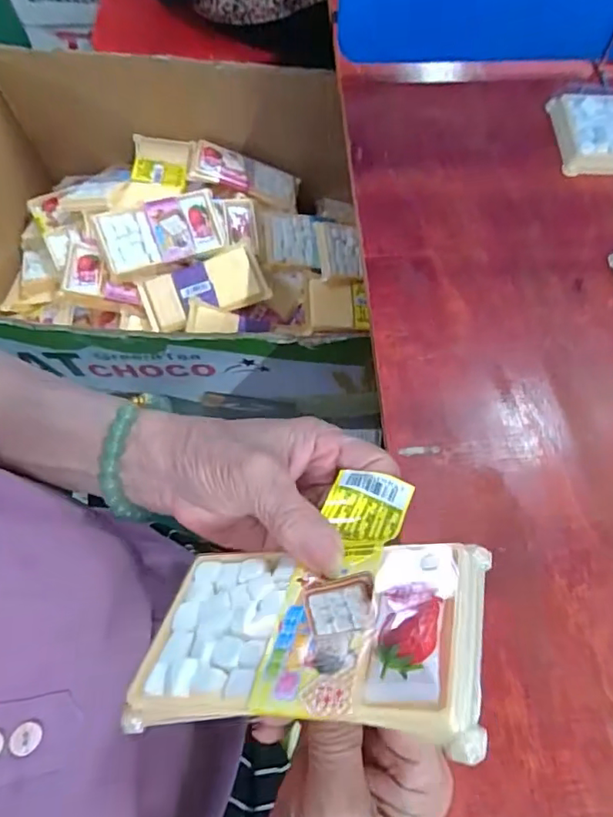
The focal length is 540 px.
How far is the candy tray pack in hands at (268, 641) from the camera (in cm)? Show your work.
Opposite edges: (126, 696), (487, 732)
Real span ≈ 13.9 cm
Apparent span = √((487 − 126)² + (732 − 696)²) = 363 px
Depth = focal length × real span ÷ apparent span = 540 × 13.9 ÷ 363 = 20.7 cm
